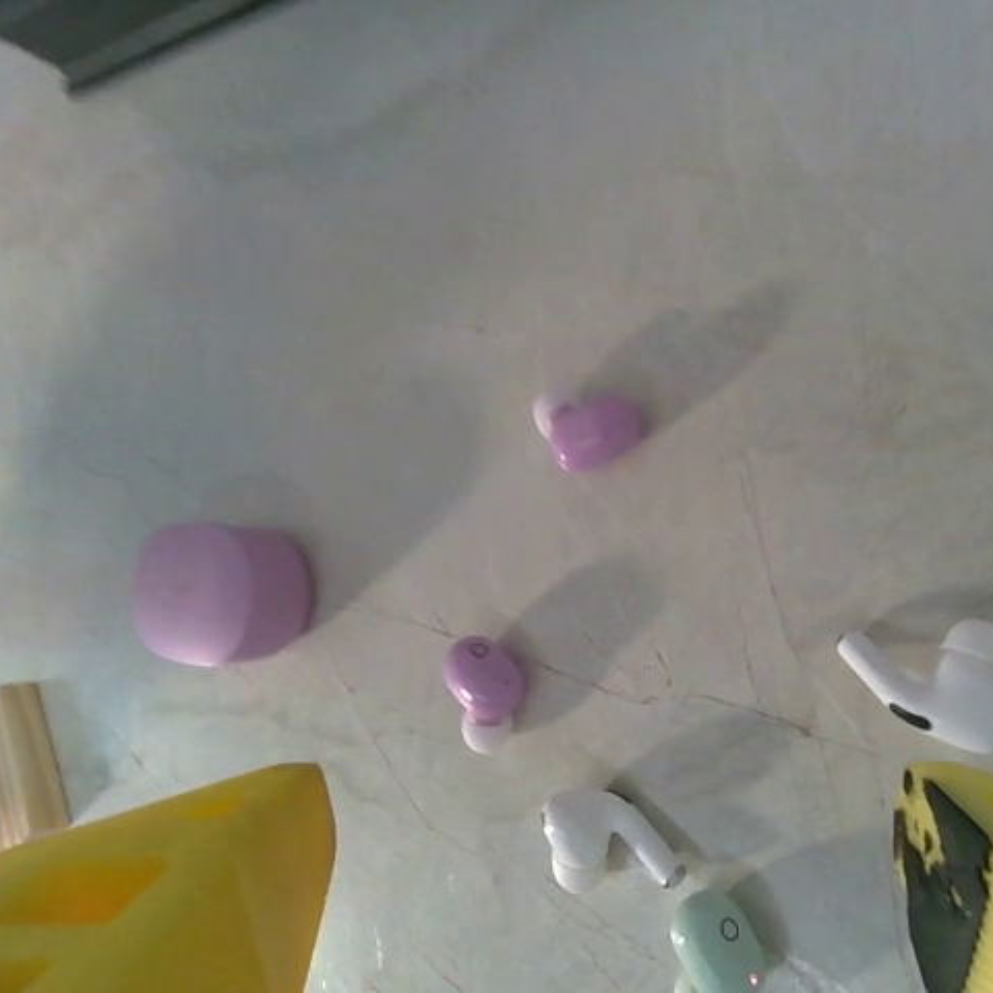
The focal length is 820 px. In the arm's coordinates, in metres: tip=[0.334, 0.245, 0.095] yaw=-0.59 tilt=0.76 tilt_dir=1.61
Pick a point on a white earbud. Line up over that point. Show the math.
White earbud: at (590, 820)
Spot straight below the gripper: (807, 718)
Error right in the image ≈ -0.049 m
Error up in the image ≈ -0.024 m
Image right, in the arm's axes = (cos(yaw), sin(yaw)) = (cos(-0.59), sin(-0.59)) = (0.831, -0.556)
Image up, in the arm's axes = (-sin(yaw), cos(yaw)) = (0.556, 0.831)
Move = error right × image right + error up × image up = -0.049 × (0.831, -0.556) + (-0.024) × (0.556, 0.831) = (-0.054, 0.007) m
Target = tip + move = (0.334, 0.245) + (-0.054, 0.007) = (0.280, 0.252) m
Length of the move = √((-0.054)² + 0.007²) = 0.054 m
Already lined up (within 0.02 m)? 0.054 ≥ 0.02, so no
